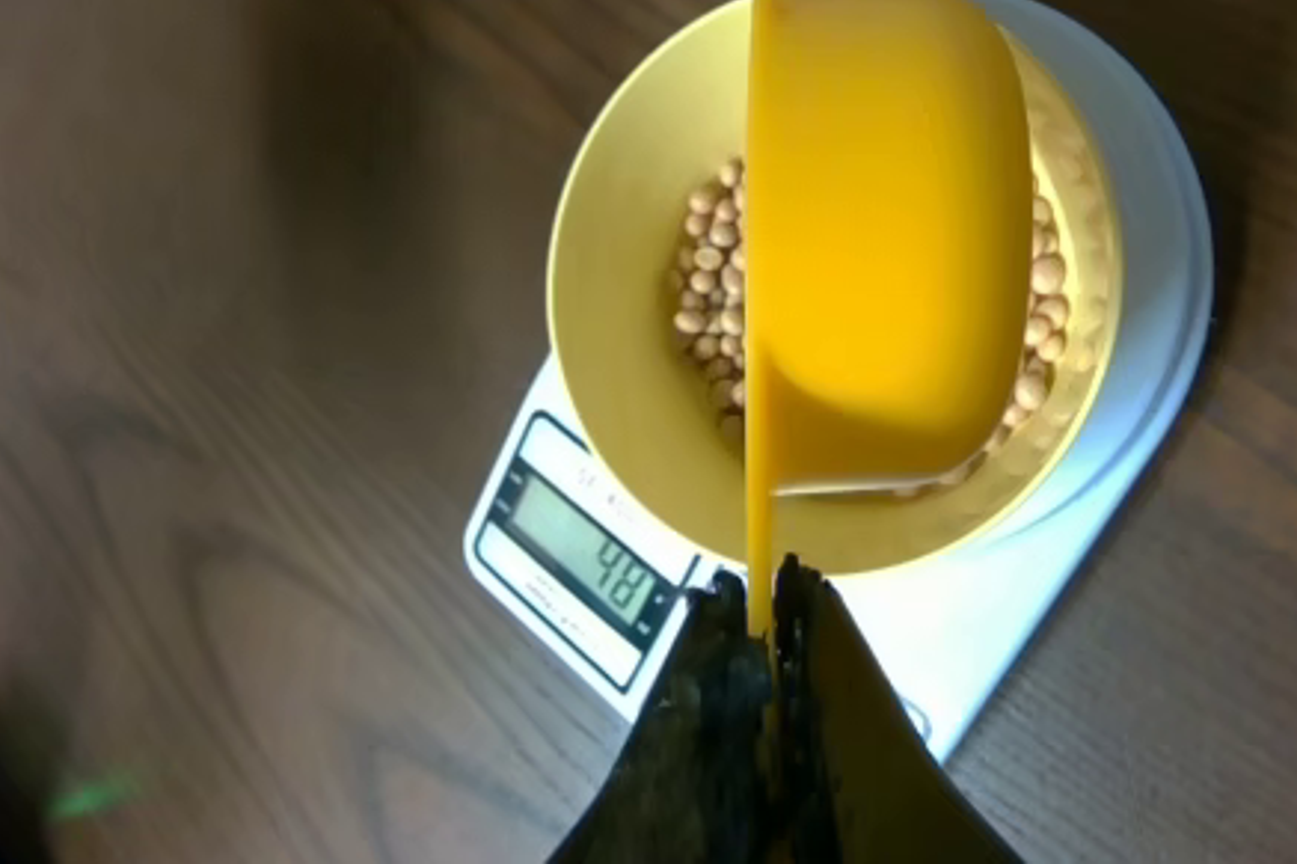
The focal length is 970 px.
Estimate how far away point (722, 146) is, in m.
0.231
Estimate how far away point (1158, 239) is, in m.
0.206
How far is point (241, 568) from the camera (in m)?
0.364
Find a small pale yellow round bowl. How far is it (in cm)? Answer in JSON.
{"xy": [666, 135], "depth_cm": 22.2}
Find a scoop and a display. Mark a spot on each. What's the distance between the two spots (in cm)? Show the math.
Scoop: at (888, 161), depth ≈ 9.8 cm
Display: at (547, 518), depth ≈ 28.7 cm
Difference across the image ≈ 10.3 cm
Depth difference = 28.7 - 9.8 = 18.9 cm
Straight-line distance = sqrt(difference across the image^2 + depth difference^2) = sqrt(10.3^2 + 18.9^2) = 21.5 cm
